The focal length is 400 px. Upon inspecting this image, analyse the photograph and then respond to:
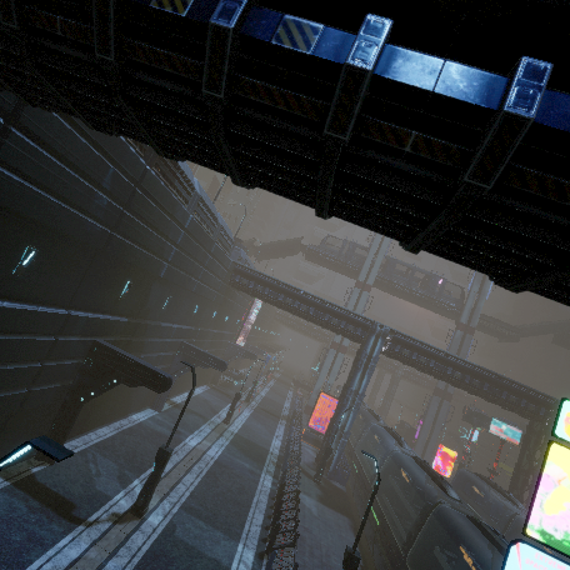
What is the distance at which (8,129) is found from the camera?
8325 mm

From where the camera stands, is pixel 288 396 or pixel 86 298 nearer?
pixel 86 298

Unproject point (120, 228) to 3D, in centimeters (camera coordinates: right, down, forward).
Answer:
(-618, -215, 1442)

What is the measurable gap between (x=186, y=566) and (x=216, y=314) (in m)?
22.1

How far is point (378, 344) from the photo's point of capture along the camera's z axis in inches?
1278

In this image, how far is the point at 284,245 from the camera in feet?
195

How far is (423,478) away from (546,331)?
41.8 meters

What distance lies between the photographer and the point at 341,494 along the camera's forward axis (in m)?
29.6

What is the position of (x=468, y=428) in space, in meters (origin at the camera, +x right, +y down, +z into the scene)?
(31.75, 24.60, 75.59)

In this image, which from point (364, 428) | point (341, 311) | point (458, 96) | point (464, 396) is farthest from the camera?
point (464, 396)

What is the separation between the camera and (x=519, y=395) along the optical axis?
3169 cm

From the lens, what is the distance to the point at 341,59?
3481 mm

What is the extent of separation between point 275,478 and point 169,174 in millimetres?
19796

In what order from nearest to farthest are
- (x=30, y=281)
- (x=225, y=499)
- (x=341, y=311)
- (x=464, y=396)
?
(x=30, y=281)
(x=225, y=499)
(x=341, y=311)
(x=464, y=396)

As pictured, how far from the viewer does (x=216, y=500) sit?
19708 mm

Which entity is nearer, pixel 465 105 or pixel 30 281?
pixel 465 105

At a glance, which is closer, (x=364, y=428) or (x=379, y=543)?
(x=379, y=543)

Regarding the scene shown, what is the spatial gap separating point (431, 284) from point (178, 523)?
48608 millimetres

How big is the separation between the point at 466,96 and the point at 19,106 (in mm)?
9418

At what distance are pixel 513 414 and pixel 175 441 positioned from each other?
56082 millimetres

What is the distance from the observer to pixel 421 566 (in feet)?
56.2

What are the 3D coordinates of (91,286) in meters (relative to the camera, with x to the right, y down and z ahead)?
(-7.32, 0.04, 14.68)

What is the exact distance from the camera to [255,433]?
34.3 metres
